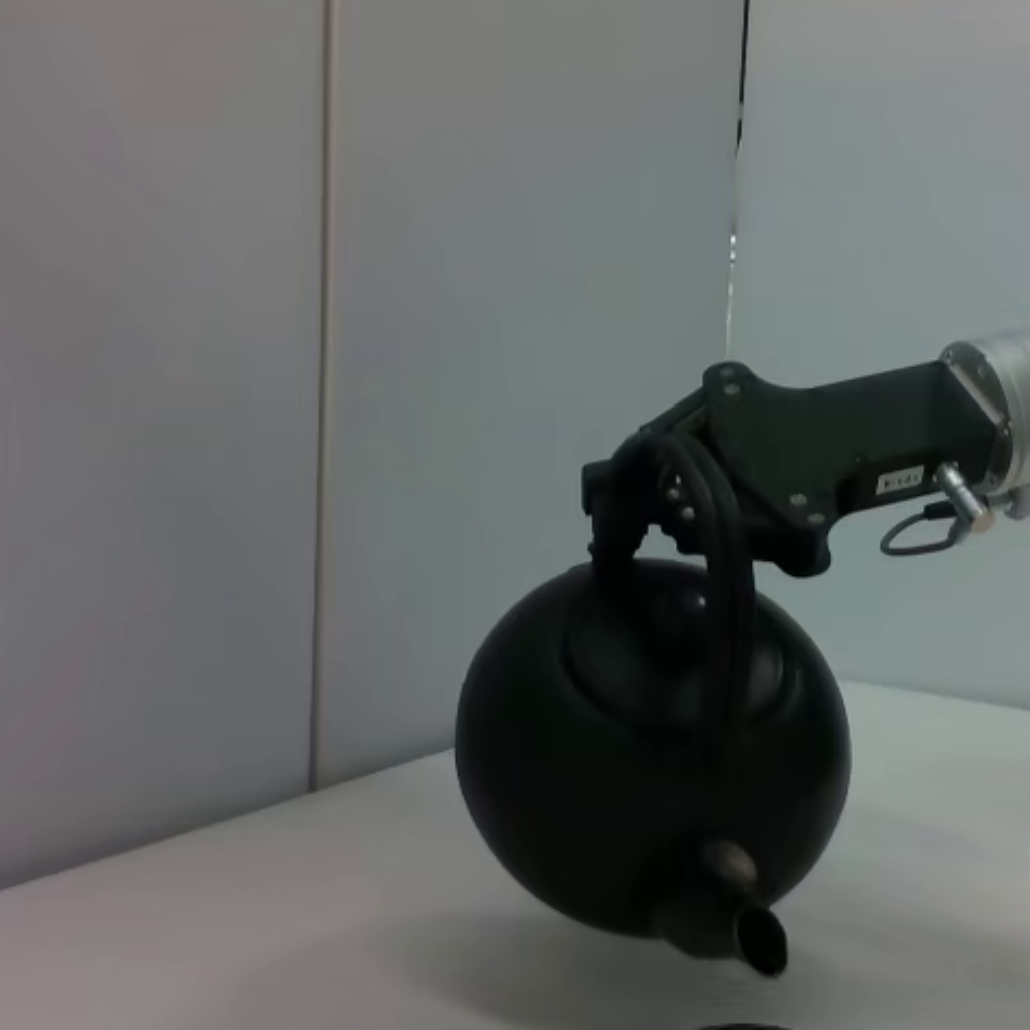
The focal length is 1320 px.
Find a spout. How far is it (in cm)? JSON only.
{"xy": [714, 916], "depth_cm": 35.8}
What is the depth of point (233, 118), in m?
0.562
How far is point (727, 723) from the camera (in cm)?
38.0
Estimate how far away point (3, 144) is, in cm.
47.8
